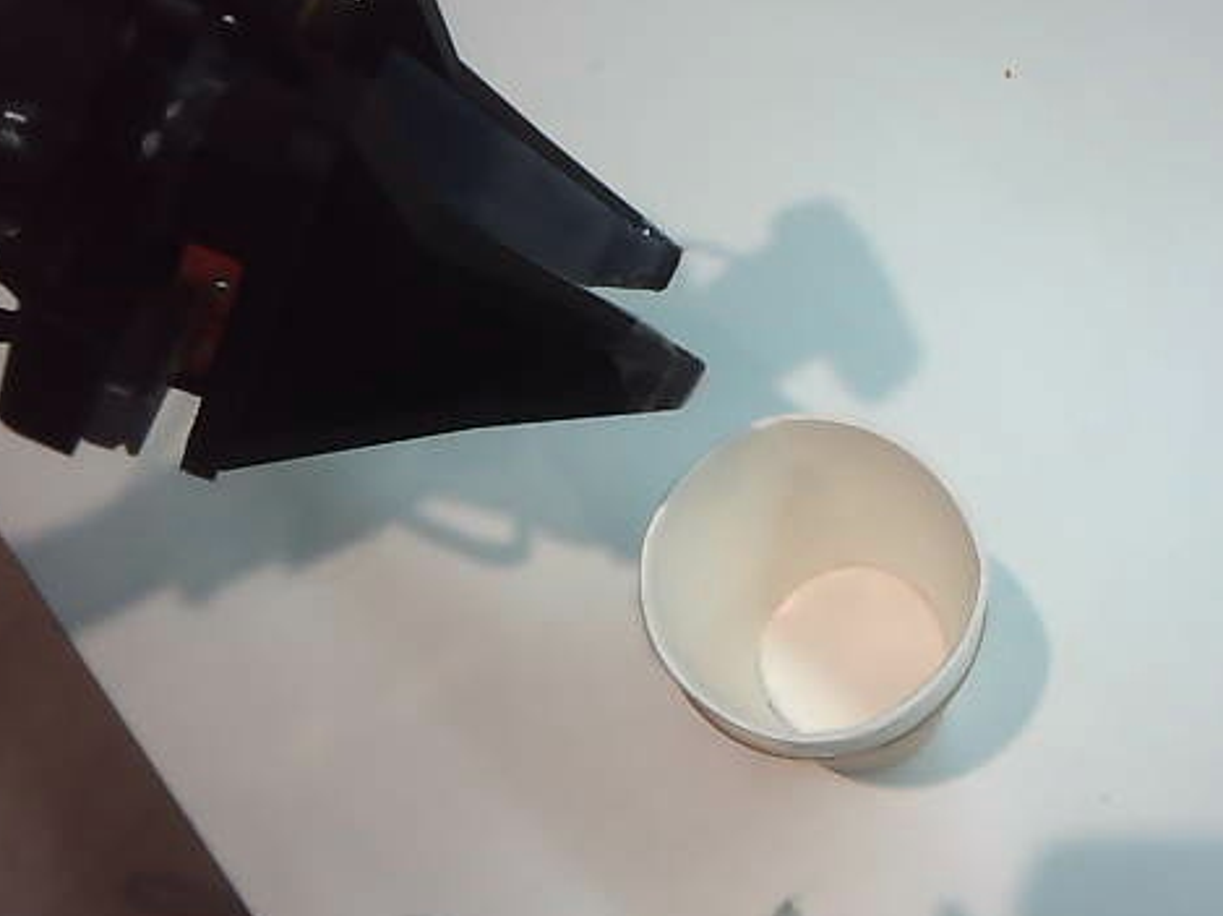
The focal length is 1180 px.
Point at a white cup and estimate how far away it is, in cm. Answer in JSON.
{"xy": [809, 559], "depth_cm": 36.0}
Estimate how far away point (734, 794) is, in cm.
35.6
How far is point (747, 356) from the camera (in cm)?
41.3
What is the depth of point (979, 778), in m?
0.343
